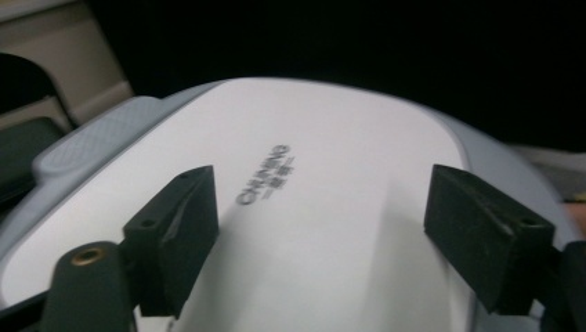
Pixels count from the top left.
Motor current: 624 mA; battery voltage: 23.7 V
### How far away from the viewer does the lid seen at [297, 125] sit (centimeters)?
15.8 cm.

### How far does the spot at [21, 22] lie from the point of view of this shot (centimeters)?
114.9 cm.

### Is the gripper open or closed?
The gripper is open.

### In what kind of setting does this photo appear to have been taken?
It appears to be a dimly lit indoor setting with a mostly black background.

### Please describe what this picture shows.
The picture shows a smooth white panel with rounded corners, a grey rim and small dark printed lettering, seen between two dark gripper fingers against a mostly black background.

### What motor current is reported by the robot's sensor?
The reported motor current is 624 mA.

